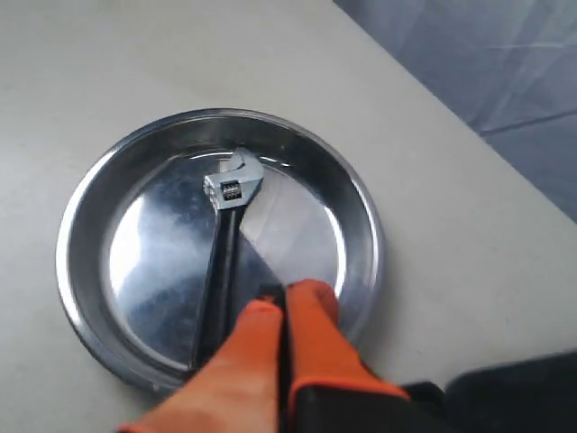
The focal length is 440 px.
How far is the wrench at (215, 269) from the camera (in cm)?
34.8
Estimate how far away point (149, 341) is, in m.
0.306
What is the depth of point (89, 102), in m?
0.408
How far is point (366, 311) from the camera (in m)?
0.310
